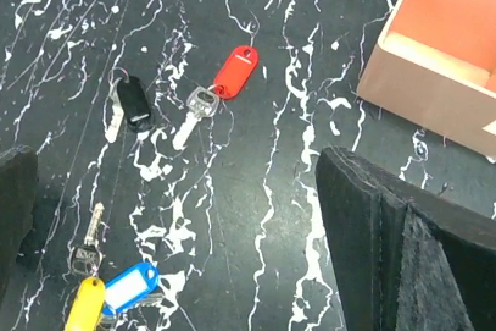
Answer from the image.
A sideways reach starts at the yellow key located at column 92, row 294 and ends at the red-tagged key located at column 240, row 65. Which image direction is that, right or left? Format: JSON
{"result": "right"}
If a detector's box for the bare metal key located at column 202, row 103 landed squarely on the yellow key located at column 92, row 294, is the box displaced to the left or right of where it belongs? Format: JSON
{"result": "left"}
